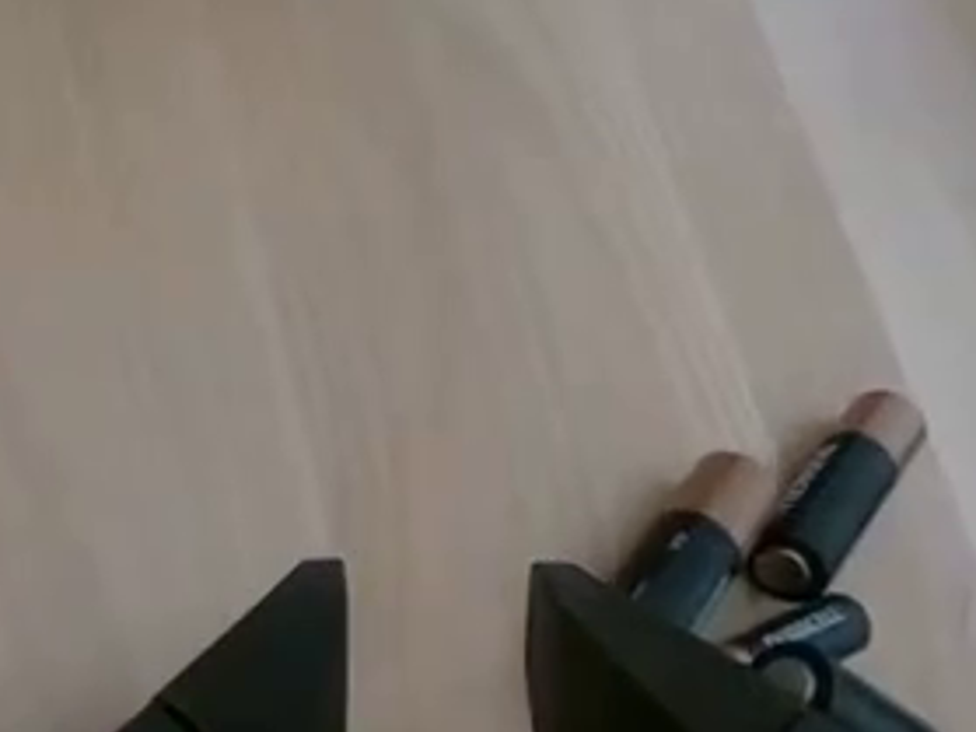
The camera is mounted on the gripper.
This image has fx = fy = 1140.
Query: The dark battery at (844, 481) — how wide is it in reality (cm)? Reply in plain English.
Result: The estimated width of the dark battery at (844, 481) is 1.3 cm.
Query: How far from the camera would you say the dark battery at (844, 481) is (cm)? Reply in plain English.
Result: From the viewpoint of this photo, the dark battery at (844, 481) is 18.4 cm away.
